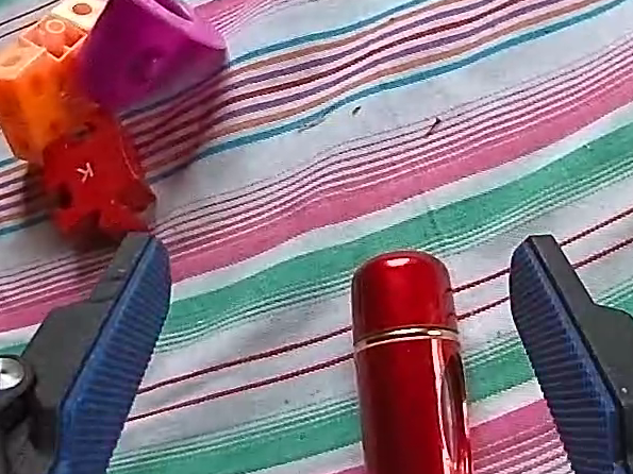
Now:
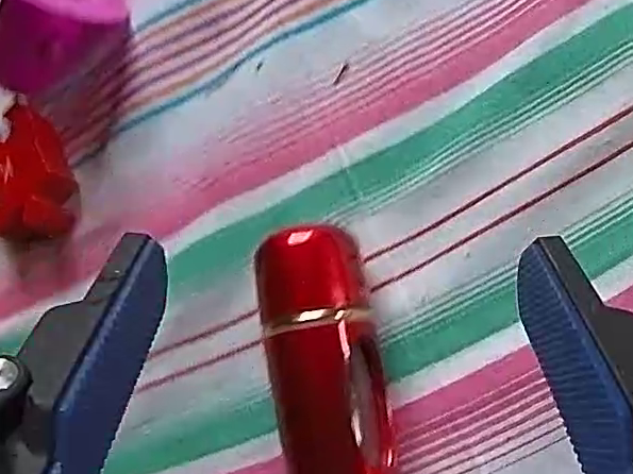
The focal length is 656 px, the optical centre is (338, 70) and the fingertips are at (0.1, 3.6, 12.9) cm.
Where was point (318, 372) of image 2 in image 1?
[410, 385]
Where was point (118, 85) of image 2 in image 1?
[208, 110]
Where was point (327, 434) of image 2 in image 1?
[413, 444]
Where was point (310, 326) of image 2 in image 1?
[405, 341]
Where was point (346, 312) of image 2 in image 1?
[439, 332]
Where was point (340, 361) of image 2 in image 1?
[432, 377]
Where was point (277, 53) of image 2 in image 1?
[372, 102]
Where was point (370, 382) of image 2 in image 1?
[454, 400]
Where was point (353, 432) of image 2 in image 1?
[440, 444]
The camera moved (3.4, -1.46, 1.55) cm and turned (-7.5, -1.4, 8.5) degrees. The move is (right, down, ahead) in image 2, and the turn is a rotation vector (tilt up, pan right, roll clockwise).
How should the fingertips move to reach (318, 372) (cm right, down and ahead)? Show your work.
Match in image 1: (410, 385)
Lens distortion: too large to triangulate
Depth ~ 13.0 cm
Right of the camera ~ -0.4 cm
Down from the camera ~ 6.5 cm
Offset = (right, down, depth) - fingertips = (-0.4, 6.5, 13.0) - (0.1, 3.6, 12.9) = (-0.5, 2.9, 0.1) cm
Is that point where the fingertips would close? no
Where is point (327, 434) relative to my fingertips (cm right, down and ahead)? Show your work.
Match in image 1: (413, 444)
Lens distortion: too large to triangulate
Depth ~ 12.3 cm
Right of the camera ~ -0.2 cm
Down from the camera ~ 7.7 cm
Offset = (right, down, depth) - fingertips = (-0.2, 7.7, 12.3) - (0.1, 3.6, 12.9) = (-0.3, 4.1, -0.6) cm
Is that point where the fingertips would close? no
